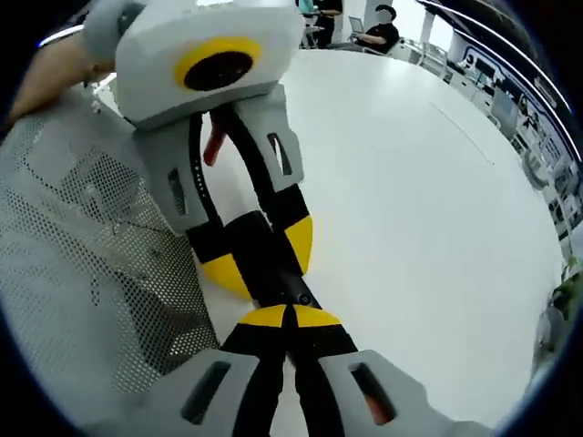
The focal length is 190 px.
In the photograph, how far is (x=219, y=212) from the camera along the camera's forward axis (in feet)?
0.577

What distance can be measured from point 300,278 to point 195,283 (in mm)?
90

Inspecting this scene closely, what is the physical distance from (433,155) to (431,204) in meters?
0.108

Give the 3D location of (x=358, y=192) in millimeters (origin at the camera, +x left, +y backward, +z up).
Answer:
(-70, -186, 26)

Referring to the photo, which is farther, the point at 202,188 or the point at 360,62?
the point at 360,62

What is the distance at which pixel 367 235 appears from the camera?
0.163 m

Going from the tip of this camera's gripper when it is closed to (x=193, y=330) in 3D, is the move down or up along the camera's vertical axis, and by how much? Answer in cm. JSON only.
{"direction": "down", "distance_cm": 3.6}

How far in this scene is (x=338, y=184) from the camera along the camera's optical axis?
19.1 cm

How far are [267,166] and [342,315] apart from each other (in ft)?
0.394

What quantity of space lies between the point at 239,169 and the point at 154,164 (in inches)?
5.15

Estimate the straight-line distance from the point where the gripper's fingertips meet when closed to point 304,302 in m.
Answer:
0.009

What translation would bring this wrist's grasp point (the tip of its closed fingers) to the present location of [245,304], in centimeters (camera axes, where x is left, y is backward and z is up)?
(4.6, -0.7, -1.1)

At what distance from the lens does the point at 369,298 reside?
0.448 feet

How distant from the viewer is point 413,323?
0.122m

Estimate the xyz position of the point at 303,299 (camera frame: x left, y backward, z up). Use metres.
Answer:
(-0.009, -0.121, -0.055)

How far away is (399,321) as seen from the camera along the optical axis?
0.408 feet

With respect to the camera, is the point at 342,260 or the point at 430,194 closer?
the point at 342,260

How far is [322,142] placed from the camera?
22.3cm

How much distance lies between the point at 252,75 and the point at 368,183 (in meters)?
0.167

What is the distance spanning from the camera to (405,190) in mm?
189

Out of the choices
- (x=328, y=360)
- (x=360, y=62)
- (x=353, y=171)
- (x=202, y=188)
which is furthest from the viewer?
(x=360, y=62)

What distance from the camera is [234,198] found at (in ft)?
0.601

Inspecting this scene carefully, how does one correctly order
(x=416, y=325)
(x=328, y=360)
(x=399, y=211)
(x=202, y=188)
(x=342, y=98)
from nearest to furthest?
(x=328, y=360) → (x=202, y=188) → (x=416, y=325) → (x=399, y=211) → (x=342, y=98)

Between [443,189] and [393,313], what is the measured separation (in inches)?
6.94

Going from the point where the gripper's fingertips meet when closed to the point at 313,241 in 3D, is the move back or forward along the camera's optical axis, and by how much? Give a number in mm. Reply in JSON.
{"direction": "forward", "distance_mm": 34}

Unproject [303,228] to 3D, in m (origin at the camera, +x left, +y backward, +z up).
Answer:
(-0.009, -0.119, -0.007)

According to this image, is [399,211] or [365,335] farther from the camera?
[399,211]
